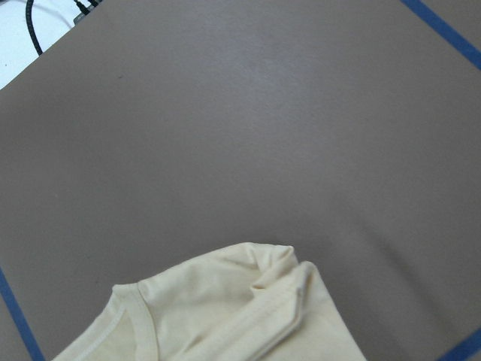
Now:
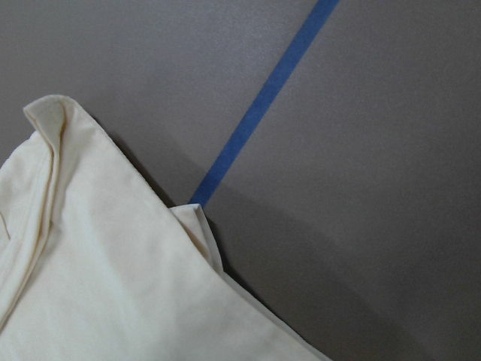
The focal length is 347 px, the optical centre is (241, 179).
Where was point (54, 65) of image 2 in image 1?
[254, 184]
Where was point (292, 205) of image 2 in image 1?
out of view
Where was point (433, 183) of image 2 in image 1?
out of view
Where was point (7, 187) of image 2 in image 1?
[166, 291]
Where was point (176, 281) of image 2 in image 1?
out of view
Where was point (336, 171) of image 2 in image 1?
out of view
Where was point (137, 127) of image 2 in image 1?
[349, 293]
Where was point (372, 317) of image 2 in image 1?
out of view
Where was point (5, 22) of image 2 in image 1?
[193, 108]
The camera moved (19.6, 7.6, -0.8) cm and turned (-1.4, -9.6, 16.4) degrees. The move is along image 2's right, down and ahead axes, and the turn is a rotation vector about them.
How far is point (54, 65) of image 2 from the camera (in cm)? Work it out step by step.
In image 1: (254, 184)
Lens distortion: small
Without the rotation = (254, 184) rotated by (1.4, 9.6, -16.4) degrees = (312, 163)
Shift in x = 312 - 54 = 258 px
Pixels from centre = 312 - 241 = 71 px
Depth = (focal length * move right - pixels from centre * move ahead) / shift = (347 * 19.6 - 71 * (-0.8)) / 258 = (6801.2 - (-56.8)) / 258 = 6858 / 258 = 26.6 cm
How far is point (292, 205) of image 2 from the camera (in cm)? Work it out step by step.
In image 1: out of view, so can't triangulate
Depth: about 17.9 cm
